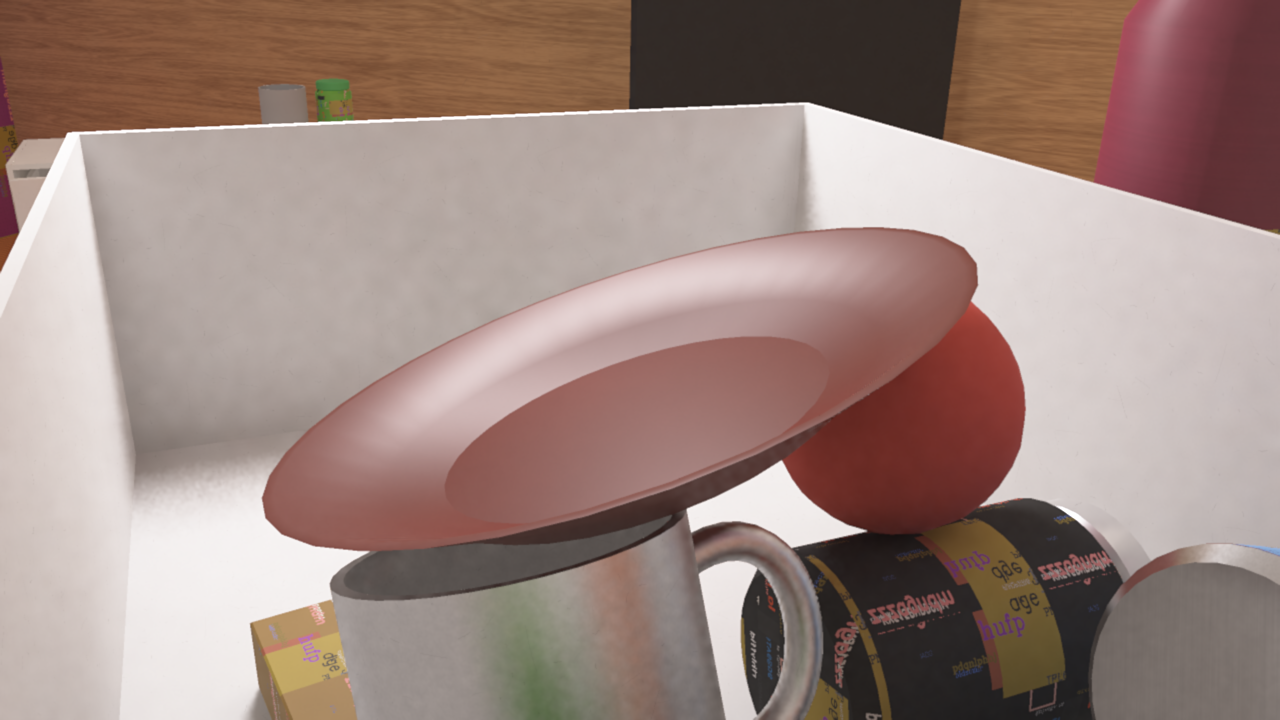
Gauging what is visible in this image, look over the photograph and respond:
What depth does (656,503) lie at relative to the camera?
0.693 ft

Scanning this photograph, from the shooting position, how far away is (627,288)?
0.36m

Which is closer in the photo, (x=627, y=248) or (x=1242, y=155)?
(x=1242, y=155)

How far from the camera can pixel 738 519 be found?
50.1 centimetres

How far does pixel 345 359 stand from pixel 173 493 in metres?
0.11

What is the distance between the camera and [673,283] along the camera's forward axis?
1.171 feet

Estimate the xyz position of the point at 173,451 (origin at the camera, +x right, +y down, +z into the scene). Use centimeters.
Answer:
(-24.7, 4.8, 55.2)

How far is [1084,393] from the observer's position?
450 millimetres

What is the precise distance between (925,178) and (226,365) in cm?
37.6

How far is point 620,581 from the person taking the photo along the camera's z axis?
0.20 meters

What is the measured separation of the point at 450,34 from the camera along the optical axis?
9.870 ft

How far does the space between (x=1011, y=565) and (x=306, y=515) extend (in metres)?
0.21

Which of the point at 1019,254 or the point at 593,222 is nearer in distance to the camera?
the point at 1019,254

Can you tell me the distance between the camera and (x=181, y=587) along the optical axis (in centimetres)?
43.9

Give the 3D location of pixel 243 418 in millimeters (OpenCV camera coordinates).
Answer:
(-214, 32, 563)

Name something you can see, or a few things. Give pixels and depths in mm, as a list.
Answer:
- plate [622, 394]: 307 mm

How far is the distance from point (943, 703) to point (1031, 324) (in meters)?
0.23

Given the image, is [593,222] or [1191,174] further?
[593,222]
